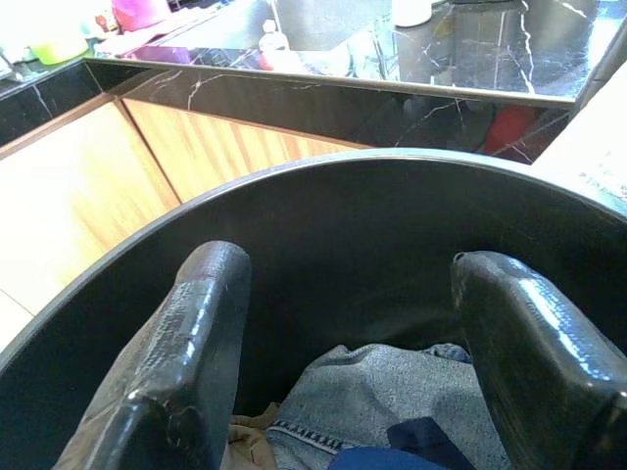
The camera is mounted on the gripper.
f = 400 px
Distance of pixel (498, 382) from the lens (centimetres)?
8

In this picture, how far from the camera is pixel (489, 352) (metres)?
0.08

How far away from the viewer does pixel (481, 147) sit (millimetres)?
394

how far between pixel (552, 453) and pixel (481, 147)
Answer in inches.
15

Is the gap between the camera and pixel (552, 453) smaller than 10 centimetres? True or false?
true

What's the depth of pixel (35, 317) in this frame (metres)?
0.18

